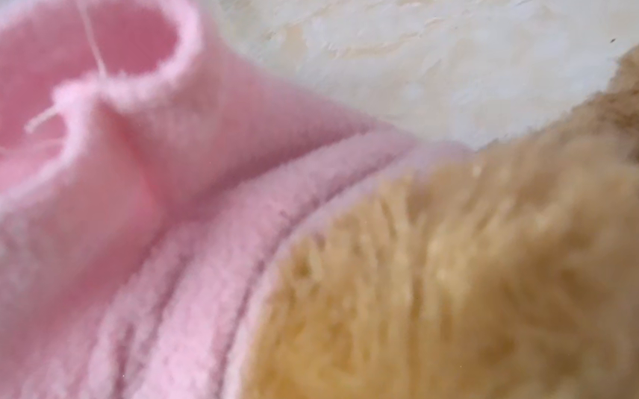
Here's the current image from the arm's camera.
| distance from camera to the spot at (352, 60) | 37.9 centimeters |
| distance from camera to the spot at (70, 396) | 6.1 centimeters |
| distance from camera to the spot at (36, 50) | 6.2 centimeters |
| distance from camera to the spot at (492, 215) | 5.9 centimeters |
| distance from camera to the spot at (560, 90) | 26.5 centimeters |
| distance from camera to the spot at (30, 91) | 6.2 centimeters |
